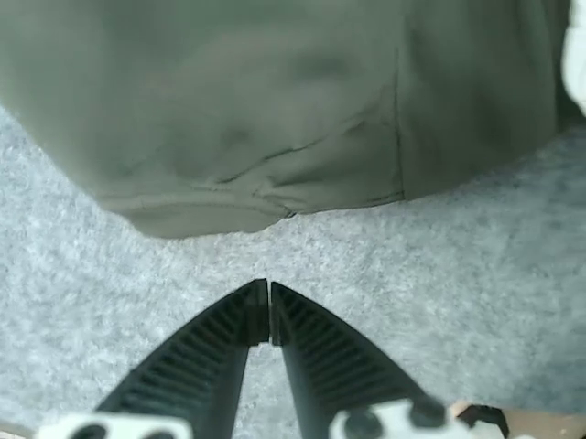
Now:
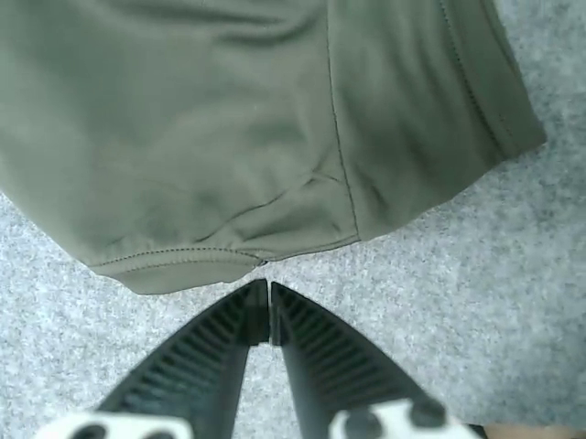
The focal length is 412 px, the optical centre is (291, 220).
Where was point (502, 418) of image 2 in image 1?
[526, 403]
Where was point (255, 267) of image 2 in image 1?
[281, 219]
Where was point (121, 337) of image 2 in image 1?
[120, 286]
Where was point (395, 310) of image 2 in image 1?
[428, 280]
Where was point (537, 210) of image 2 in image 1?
out of view
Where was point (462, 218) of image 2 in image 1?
[518, 185]
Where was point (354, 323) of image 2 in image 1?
[381, 291]
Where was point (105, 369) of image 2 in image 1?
[99, 318]
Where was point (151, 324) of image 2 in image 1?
[155, 272]
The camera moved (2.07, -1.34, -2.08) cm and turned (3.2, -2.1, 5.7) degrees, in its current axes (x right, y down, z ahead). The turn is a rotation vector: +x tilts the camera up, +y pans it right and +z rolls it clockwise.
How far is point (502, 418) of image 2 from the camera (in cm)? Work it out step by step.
In image 1: (526, 403)
Lens distortion: small
Corrected for the turn = (526, 403) rotated by (-3.2, 2.1, -5.7) degrees = (572, 409)
Disparity in x = 572 - 502 = 70 px
Pixels from centre = 572 - 291 = 281 px
Depth = (focal length × move right - pixels from centre × move ahead) / disparity = (412 × 2.07 - 281 × (-2.08)) / 70 = (852.84 - (-584.48)) / 70 = 1437.32 / 70 = 20.5 cm
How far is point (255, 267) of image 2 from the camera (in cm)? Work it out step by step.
In image 1: (281, 219)
Lens distortion: small
Corrected for the turn = (281, 219) rotated by (-3.2, 2.1, -5.7) degrees = (297, 242)
Disparity in x = 297 - 255 = 42 px
Pixels from centre = 297 - 291 = 6 px
Depth = (focal length × move right - pixels from centre × move ahead) / disparity = (412 × 2.07 - 6 × (-2.08)) / 42 = (852.84 - (-12.48)) / 42 = 865.32 / 42 = 20.6 cm
